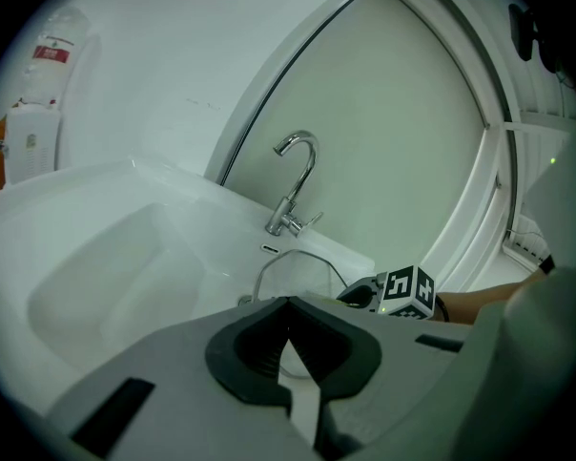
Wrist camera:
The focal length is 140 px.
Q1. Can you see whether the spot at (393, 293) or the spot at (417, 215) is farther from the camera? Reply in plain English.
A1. The spot at (417, 215) is farther.

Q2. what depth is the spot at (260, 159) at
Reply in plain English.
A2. Around 50.0 centimeters.

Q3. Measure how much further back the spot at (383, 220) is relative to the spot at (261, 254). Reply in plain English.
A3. That's about 27.9 centimeters.

